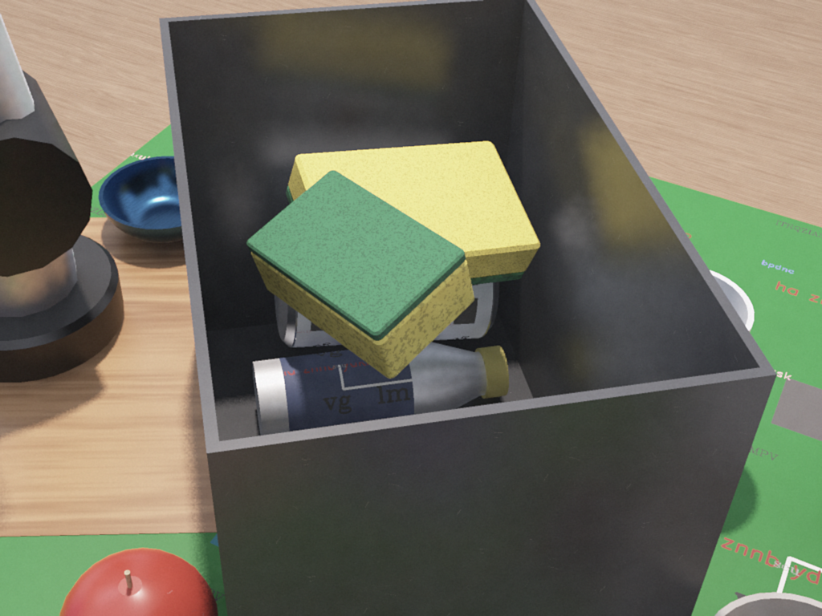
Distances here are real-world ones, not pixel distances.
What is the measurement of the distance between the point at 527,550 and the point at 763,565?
8.87 inches

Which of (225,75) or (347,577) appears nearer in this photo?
(347,577)

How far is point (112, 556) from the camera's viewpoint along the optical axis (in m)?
0.522

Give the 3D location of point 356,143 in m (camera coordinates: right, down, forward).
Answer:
(-0.031, -0.095, 0.651)

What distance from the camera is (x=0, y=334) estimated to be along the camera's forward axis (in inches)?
26.20

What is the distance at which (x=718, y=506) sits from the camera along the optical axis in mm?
445

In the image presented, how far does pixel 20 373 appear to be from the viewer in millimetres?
675

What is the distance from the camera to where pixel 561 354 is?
622 mm

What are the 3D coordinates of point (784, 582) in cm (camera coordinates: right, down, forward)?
(19.8, 14.6, 59.6)

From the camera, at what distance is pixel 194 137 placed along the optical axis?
62.5 cm

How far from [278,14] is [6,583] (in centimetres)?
32.7

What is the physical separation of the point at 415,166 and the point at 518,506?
22.5cm

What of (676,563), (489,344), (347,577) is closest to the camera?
(347,577)

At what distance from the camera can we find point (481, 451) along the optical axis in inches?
15.37

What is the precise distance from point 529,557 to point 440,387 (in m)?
0.209

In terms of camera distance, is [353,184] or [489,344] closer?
[353,184]

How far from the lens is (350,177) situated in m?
0.566

